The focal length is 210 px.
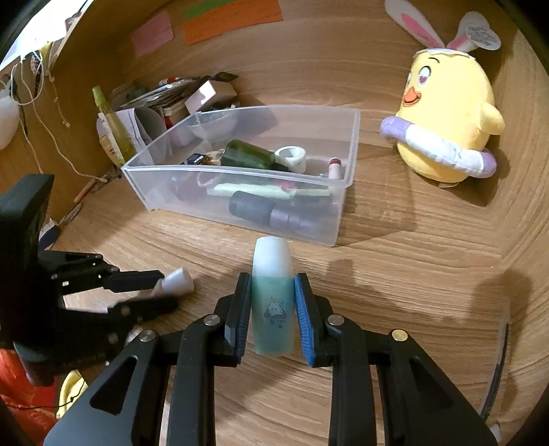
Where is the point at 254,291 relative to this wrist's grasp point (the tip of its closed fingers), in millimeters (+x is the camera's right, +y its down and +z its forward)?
(-10, -1, -15)

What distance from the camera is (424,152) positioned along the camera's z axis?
0.500ft

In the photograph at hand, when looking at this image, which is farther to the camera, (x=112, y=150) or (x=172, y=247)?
(x=112, y=150)

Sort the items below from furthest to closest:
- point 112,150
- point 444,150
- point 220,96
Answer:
point 112,150 → point 220,96 → point 444,150

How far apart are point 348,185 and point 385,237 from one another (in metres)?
0.088

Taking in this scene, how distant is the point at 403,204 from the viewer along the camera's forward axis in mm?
199

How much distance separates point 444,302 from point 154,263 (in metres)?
0.280

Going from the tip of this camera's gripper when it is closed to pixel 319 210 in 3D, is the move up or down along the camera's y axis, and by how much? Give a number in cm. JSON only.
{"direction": "up", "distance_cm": 4.9}

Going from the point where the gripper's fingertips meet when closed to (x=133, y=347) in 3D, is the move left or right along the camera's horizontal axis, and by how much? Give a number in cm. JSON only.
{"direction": "left", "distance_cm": 5.1}

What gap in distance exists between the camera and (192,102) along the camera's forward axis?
32.3 centimetres

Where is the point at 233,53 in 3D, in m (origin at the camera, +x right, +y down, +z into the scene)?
(-0.069, -0.325, 0.293)

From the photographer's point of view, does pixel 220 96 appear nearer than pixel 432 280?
No

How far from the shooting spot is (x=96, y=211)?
1.029 ft

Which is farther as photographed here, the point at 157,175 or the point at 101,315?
the point at 157,175

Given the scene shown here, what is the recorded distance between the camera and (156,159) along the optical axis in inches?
9.97

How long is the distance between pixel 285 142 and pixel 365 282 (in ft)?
0.722

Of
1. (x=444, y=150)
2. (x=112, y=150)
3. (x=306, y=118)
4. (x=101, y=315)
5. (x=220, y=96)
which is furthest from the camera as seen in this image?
(x=112, y=150)

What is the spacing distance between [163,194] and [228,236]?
0.095 meters

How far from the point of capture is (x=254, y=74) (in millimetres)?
318

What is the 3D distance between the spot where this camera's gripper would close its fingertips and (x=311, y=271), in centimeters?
5.2

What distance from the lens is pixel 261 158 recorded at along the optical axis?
22.3 centimetres

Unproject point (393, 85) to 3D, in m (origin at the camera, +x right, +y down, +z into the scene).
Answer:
(0.196, -0.227, 0.239)

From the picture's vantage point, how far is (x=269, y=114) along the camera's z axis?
259mm

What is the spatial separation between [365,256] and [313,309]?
10.5cm

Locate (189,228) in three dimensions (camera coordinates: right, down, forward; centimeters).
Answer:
(-9.2, 0.1, 22.9)

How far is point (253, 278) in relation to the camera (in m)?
0.120

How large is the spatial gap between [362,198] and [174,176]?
0.196 m
